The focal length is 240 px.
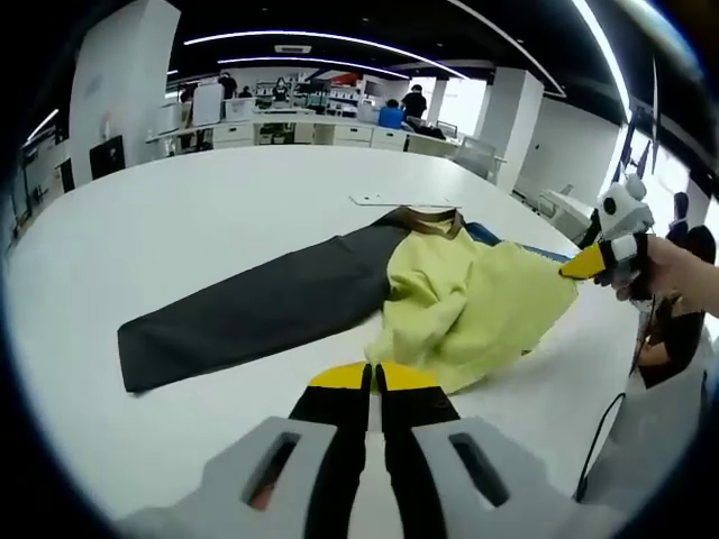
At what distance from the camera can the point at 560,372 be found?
8.10 inches

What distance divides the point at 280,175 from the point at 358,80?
6.67 meters

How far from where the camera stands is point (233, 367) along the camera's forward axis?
0.543 feet

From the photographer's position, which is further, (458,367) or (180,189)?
(180,189)

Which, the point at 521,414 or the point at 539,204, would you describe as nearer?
the point at 521,414

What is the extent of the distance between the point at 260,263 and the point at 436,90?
278.69 inches

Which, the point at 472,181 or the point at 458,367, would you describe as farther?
the point at 472,181

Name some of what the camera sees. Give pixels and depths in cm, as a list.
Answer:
- white table (201, 213): 34.3 cm

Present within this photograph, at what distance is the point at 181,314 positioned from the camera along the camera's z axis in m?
0.18

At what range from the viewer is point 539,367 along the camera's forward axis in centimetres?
21.1

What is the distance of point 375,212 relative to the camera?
0.44 metres

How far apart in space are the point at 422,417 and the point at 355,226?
1.132ft

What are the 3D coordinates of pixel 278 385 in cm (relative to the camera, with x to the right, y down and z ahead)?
(-7.6, 10.0, 16.5)

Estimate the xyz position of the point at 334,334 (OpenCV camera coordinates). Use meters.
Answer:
(-0.035, 0.068, 0.219)

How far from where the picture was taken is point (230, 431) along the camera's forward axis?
4.77 inches

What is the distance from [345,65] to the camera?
4.80 meters

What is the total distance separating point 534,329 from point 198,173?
30.82 inches

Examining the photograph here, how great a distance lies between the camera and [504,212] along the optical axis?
25.03 inches
